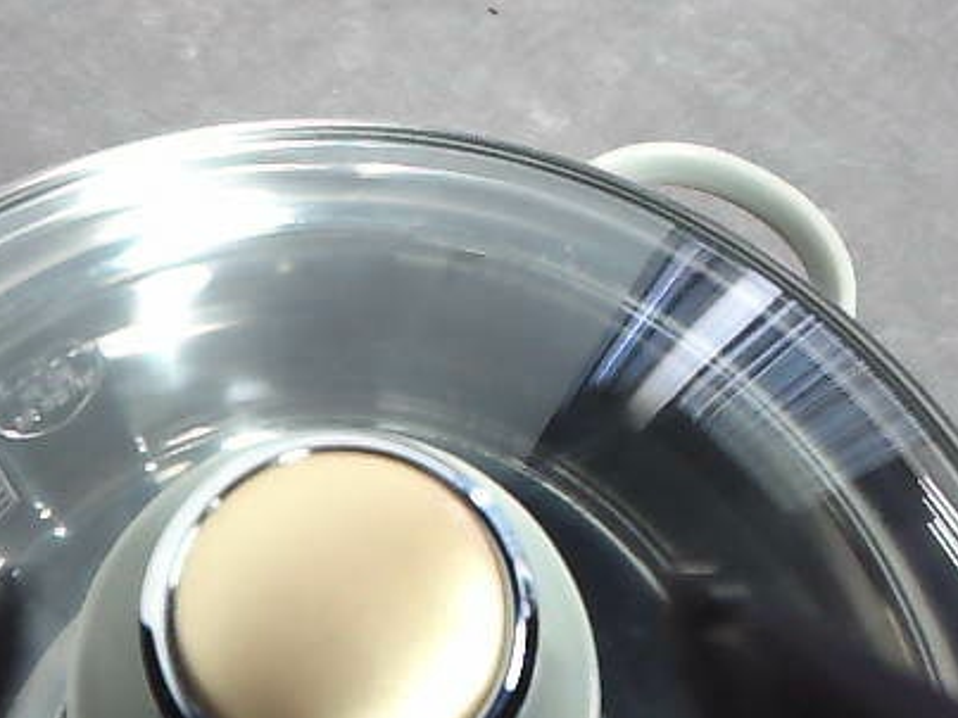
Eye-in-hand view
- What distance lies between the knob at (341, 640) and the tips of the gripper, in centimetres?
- Approximately 1.0 centimetres.
